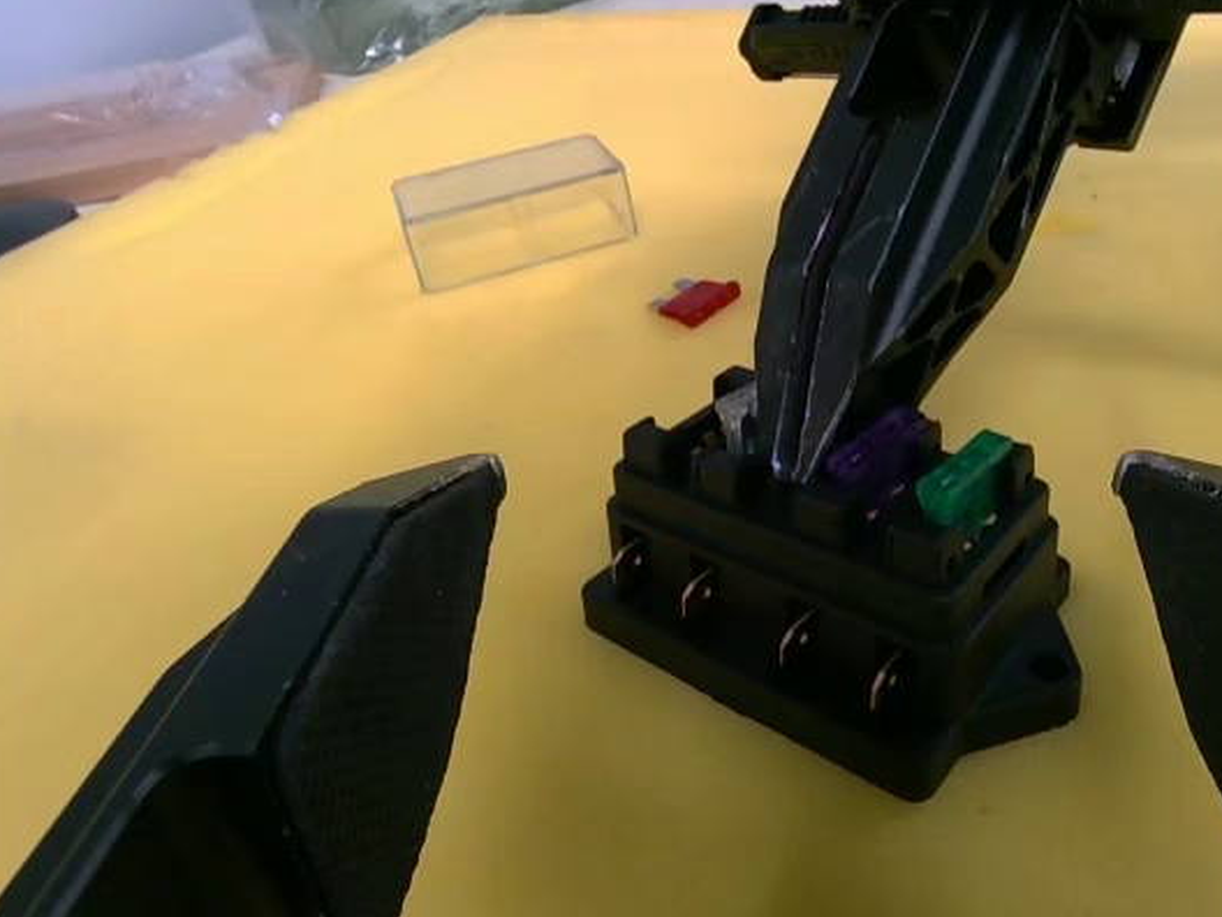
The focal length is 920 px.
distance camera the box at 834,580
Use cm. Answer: 12.5 centimetres from the camera.
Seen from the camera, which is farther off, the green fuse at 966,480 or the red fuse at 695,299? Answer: The red fuse is further away.
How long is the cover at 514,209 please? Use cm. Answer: Probably 7.3 centimetres.
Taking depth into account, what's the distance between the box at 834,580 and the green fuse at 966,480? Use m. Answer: About 0.022 metres.
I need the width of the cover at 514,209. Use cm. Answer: I'd put it at 3.6 centimetres.
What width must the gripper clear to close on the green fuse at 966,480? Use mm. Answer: 10 millimetres wide.
